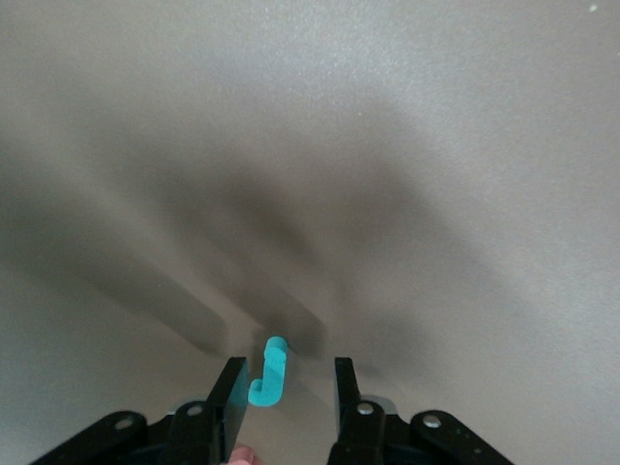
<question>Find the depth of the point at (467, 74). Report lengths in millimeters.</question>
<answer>134 mm</answer>
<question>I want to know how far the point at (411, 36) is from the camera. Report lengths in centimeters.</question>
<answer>13.1 cm</answer>
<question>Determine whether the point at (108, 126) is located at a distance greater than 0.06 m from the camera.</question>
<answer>Yep</answer>
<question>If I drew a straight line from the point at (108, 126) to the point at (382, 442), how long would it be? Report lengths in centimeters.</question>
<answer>14.4 cm</answer>
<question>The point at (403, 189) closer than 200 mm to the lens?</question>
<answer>Yep</answer>
